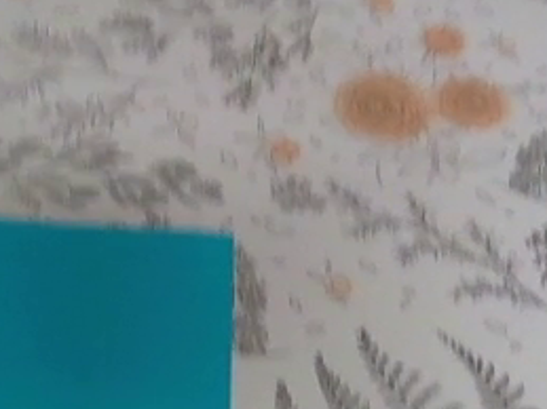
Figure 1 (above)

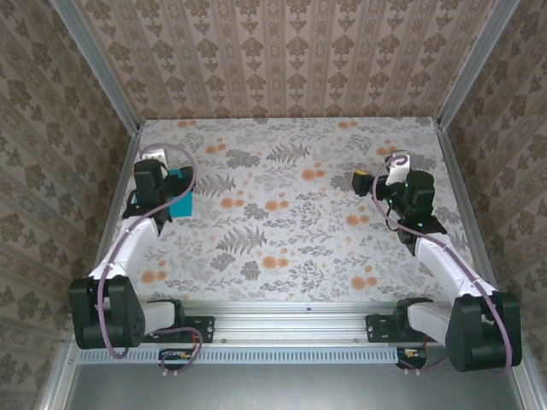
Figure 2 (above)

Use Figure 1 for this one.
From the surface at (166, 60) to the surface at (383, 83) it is 98 mm.
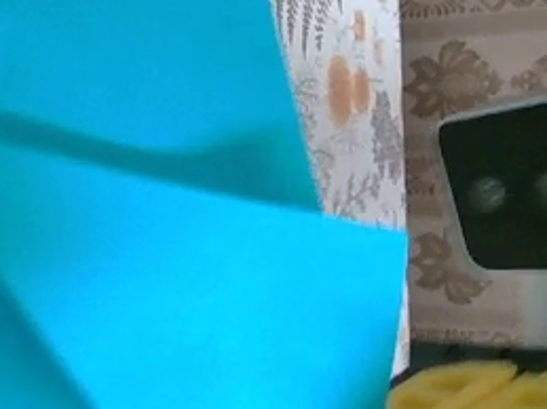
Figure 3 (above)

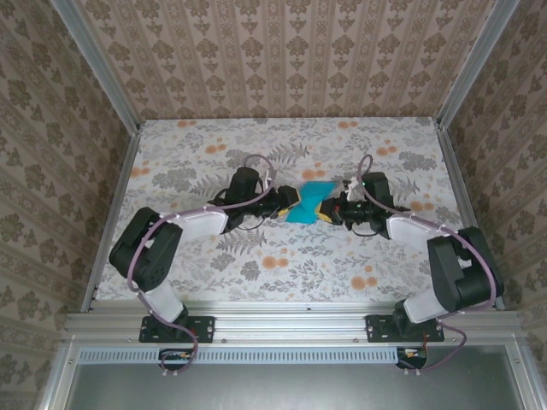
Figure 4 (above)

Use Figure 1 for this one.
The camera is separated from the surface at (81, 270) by 302 mm.
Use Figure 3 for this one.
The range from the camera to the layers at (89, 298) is 124 mm.
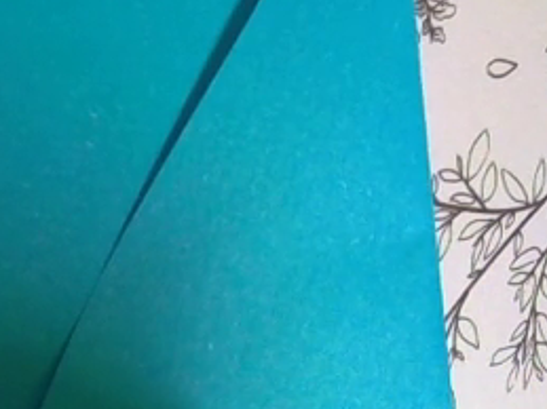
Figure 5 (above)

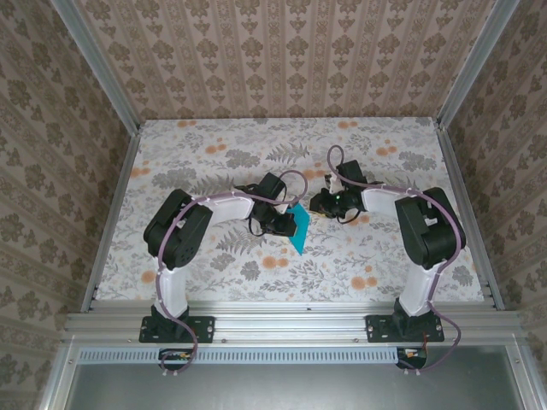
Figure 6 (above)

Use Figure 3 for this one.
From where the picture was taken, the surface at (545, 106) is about 193 mm away.
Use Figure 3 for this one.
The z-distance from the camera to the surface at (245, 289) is 138 mm.
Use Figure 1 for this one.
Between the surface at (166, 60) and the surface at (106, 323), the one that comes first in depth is the surface at (106, 323).
